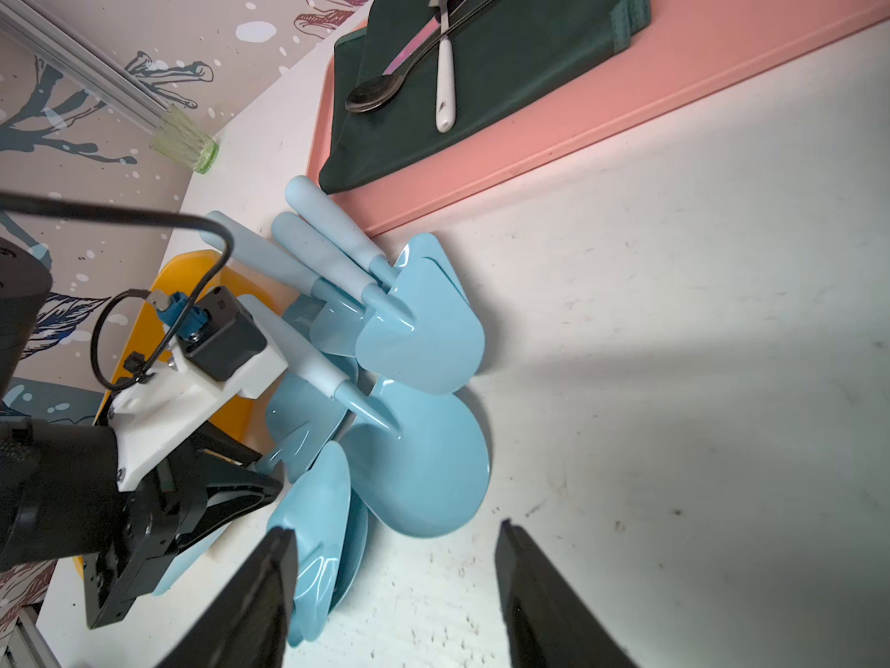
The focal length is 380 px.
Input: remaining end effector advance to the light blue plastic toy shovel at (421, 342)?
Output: 5.1 in.
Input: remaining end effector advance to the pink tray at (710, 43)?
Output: 6.2 in.
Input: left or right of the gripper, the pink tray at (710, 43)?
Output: Right.
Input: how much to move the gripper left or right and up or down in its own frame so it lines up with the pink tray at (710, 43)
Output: Right by 6.0 in, up by 4.8 in.
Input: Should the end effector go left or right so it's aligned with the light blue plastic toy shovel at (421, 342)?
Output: Right.
